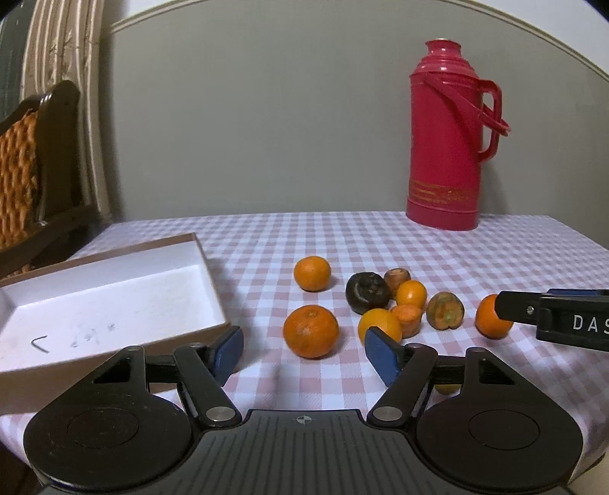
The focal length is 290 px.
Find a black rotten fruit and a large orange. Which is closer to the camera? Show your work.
Black rotten fruit: at (366, 292), depth: about 25.2 cm
Large orange: at (310, 331), depth: about 19.7 cm
Compare the depths: 19.7 < 25.2
Closer to the camera: large orange
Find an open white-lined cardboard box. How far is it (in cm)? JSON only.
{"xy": [110, 301], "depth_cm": 27.4}
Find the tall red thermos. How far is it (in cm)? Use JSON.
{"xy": [447, 133], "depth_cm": 40.3}
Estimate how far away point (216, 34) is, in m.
0.453
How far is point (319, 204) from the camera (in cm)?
60.7
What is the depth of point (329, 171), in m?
0.577
